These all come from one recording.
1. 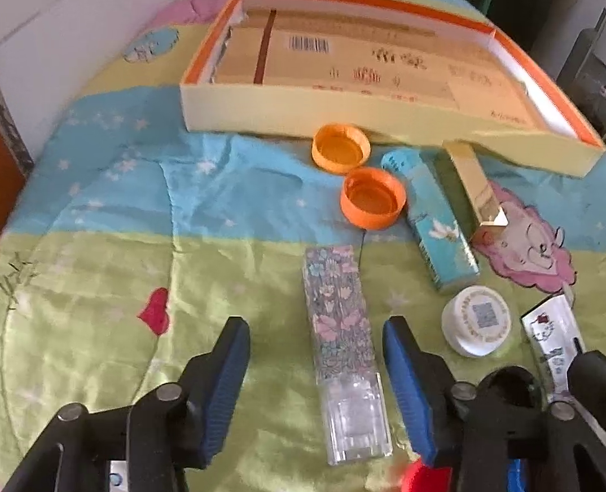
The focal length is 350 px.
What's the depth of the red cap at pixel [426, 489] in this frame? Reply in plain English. The distance between the lens and the red cap at pixel [426, 489] is 9.5 cm.
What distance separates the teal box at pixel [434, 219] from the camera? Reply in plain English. The image puts the teal box at pixel [434, 219] at a depth of 15.4 cm.
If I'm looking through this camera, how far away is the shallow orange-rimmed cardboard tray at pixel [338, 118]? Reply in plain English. The distance between the lens and the shallow orange-rimmed cardboard tray at pixel [338, 118] is 17.9 cm.
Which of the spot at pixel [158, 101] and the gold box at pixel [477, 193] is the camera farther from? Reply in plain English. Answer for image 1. Comparing the spot at pixel [158, 101] with the gold box at pixel [477, 193], the object at greater depth is the spot at pixel [158, 101].
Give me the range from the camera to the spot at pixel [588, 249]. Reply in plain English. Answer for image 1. The distance between the lens and the spot at pixel [588, 249] is 16.8 cm.
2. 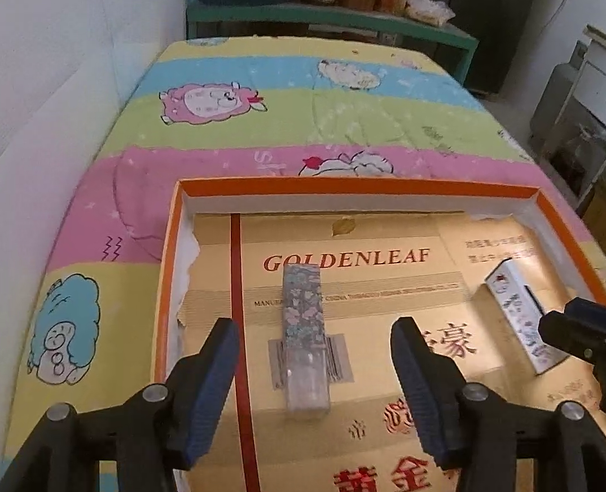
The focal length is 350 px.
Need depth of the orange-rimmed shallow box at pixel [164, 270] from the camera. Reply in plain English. Relative to the camera, the orange-rimmed shallow box at pixel [164, 270] sits at a depth of 16.5 cm.
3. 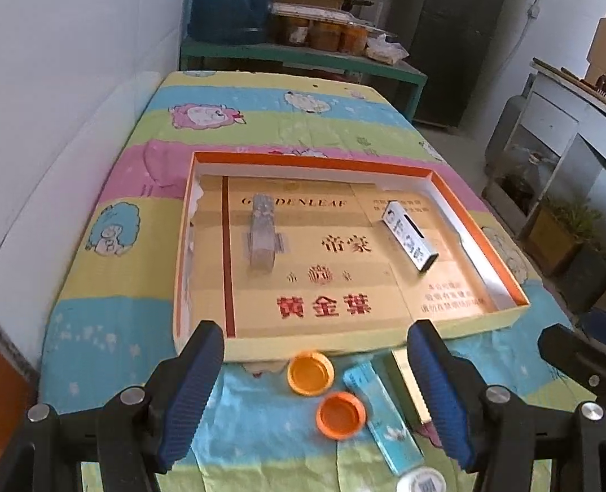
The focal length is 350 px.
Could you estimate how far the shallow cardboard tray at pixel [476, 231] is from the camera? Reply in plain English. The shallow cardboard tray at pixel [476, 231] is at a depth of 34.6 cm.
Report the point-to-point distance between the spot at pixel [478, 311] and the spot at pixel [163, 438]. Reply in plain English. The direct distance between the spot at pixel [478, 311] and the spot at pixel [163, 438] works out to 30.5 cm.
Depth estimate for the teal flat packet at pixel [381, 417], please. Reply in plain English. From the viewpoint of this photo, the teal flat packet at pixel [381, 417] is 20.2 cm away.
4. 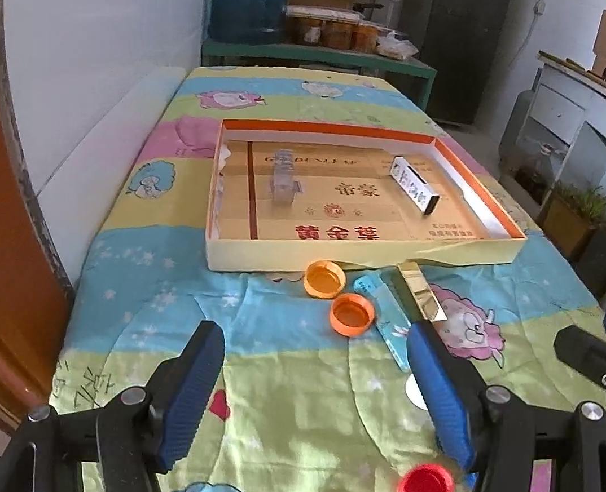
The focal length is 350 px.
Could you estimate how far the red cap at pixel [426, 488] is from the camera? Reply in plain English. The scene depth at the red cap at pixel [426, 488] is 15.1 cm.
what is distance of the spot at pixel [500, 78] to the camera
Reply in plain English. The z-distance from the camera to the spot at pixel [500, 78] is 194.8 cm.
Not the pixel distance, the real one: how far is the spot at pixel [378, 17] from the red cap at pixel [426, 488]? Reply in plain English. The vector from the spot at pixel [378, 17] to the red cap at pixel [426, 488] has a length of 243.3 cm.
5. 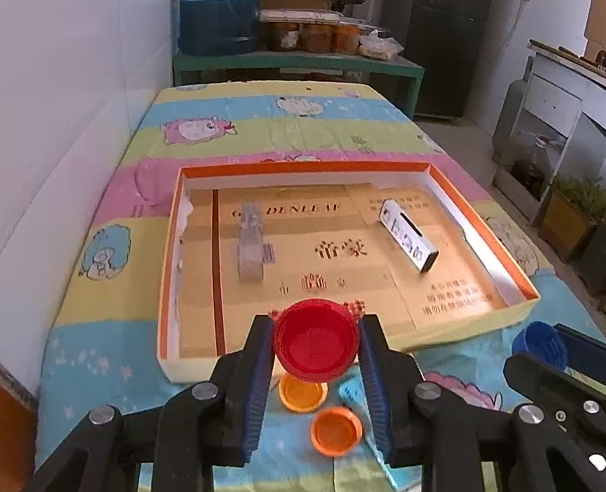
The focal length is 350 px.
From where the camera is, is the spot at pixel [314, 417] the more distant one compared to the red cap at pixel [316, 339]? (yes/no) Yes.
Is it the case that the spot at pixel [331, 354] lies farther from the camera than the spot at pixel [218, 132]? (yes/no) No.
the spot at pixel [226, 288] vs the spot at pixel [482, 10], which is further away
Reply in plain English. Depth comparison of the spot at pixel [226, 288] and the spot at pixel [482, 10]: the farther is the spot at pixel [482, 10].
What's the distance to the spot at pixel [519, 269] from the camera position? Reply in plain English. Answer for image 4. The distance from the camera to the spot at pixel [519, 269] is 31.2 cm.
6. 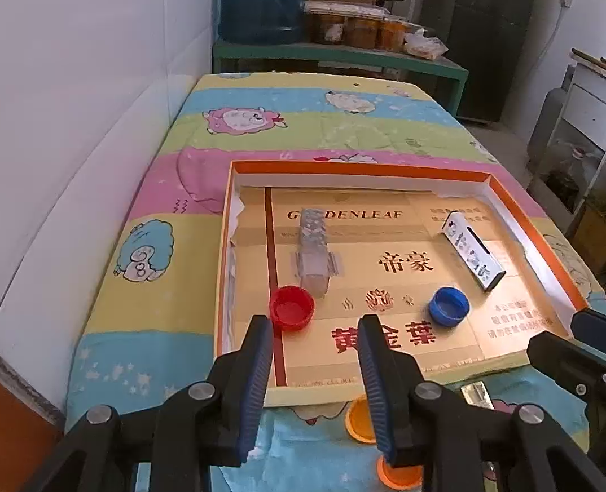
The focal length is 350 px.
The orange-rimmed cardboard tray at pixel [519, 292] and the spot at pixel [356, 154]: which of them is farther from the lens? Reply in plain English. Between the orange-rimmed cardboard tray at pixel [519, 292] and the spot at pixel [356, 154], the more distant from the lens is the spot at pixel [356, 154].
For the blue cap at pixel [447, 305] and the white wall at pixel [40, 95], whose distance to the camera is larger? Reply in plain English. In this photo, of the blue cap at pixel [447, 305] and the white wall at pixel [40, 95], the more distant one is the blue cap.
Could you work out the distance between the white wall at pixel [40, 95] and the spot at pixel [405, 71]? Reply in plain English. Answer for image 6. The estimated distance from the spot at pixel [405, 71] to the white wall at pixel [40, 95] is 239.2 cm.
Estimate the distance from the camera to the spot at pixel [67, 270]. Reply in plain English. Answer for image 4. The distance from the camera to the spot at pixel [67, 270] is 22.9 cm.
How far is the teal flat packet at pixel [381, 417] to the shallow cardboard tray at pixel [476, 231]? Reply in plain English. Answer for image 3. The segment joining the teal flat packet at pixel [381, 417] and the shallow cardboard tray at pixel [476, 231] has a length of 23.7 cm.
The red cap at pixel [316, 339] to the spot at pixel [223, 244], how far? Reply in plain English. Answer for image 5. Straight-line distance, the red cap at pixel [316, 339] to the spot at pixel [223, 244]: 19.8 cm.
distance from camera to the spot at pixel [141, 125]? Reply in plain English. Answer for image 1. Measured from the camera, the spot at pixel [141, 125] is 18.8 cm away.
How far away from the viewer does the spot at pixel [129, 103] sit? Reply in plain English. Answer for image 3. Seen from the camera, the spot at pixel [129, 103] lies at a depth of 43.2 cm.
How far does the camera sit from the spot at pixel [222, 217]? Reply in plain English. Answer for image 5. The depth of the spot at pixel [222, 217] is 33.8 cm.
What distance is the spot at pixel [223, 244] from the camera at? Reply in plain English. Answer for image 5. The spot at pixel [223, 244] lies at roughly 30.5 cm from the camera.
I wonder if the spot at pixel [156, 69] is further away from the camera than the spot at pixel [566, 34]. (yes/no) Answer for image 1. No.
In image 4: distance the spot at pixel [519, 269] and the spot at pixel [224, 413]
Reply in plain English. The distance separating the spot at pixel [519, 269] and the spot at pixel [224, 413] is roughly 31.0 cm.
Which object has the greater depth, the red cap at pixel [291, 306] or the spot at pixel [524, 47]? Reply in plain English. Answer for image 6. Of the two, the red cap at pixel [291, 306] and the spot at pixel [524, 47], the farther is the spot at pixel [524, 47].
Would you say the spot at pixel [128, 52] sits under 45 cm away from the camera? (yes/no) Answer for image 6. Yes.
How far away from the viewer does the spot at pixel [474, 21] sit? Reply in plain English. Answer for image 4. The scene depth at the spot at pixel [474, 21] is 166.3 cm.
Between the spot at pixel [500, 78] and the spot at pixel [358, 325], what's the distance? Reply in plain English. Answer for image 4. The 3D distance between the spot at pixel [500, 78] and the spot at pixel [358, 325] comes to 250.8 cm.
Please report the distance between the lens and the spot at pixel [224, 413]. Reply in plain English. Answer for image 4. The distance from the camera to the spot at pixel [224, 413] is 18.0 cm.
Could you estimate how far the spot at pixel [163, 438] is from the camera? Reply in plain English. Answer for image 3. Looking through the camera, the spot at pixel [163, 438] is about 6.4 cm away.
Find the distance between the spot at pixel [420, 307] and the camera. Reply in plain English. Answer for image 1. The image puts the spot at pixel [420, 307] at a depth of 13.9 cm.
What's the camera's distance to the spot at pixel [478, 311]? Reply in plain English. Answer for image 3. The camera is separated from the spot at pixel [478, 311] by 29.6 cm.
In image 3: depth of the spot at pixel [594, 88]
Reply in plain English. The distance from the camera to the spot at pixel [594, 88] is 114.7 cm.
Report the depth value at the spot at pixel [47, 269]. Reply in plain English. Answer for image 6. The spot at pixel [47, 269] sits 18.0 cm from the camera.
